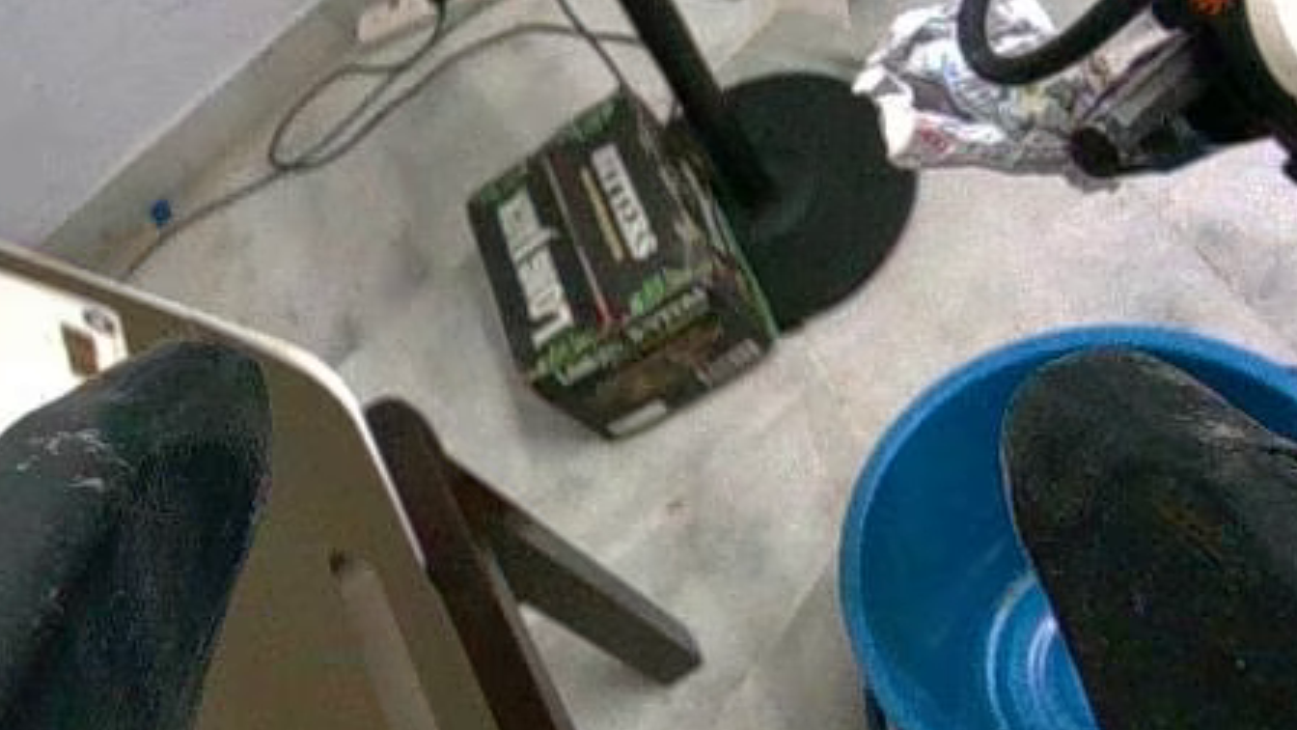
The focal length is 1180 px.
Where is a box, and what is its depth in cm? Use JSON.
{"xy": [623, 288], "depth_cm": 93.8}
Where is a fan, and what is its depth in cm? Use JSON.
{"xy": [812, 192], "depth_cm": 105.2}
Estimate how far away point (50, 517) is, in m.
0.065
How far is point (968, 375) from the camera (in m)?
0.673
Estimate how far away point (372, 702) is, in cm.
35.6
